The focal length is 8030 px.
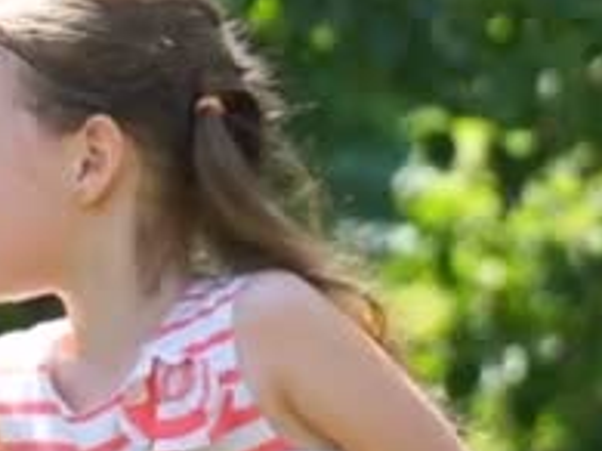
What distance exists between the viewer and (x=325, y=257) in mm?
5433

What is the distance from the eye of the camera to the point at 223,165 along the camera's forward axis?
17.6 feet

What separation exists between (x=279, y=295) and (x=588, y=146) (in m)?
4.03

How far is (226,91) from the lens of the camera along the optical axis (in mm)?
5423

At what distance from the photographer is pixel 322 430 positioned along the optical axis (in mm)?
5198

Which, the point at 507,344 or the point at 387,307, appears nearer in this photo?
the point at 387,307

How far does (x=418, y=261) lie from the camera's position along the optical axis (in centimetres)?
971

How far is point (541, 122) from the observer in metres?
8.89

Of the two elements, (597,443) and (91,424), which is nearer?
(91,424)

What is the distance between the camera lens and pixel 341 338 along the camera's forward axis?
5.17 metres

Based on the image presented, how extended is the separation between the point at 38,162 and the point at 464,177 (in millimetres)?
4521

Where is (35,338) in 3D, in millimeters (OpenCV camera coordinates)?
(-183, 78, 5536)

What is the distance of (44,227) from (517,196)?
420 centimetres

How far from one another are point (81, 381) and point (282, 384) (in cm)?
25

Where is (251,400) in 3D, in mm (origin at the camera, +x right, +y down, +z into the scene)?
(-32, 113, 5189)

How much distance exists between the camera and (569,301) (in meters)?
9.40

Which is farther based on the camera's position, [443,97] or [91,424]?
[443,97]

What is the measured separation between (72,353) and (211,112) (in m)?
0.20

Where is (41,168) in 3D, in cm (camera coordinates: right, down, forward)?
(-17, -4, 530)

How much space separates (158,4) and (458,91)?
3200mm

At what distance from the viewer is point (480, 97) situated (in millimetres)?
8549
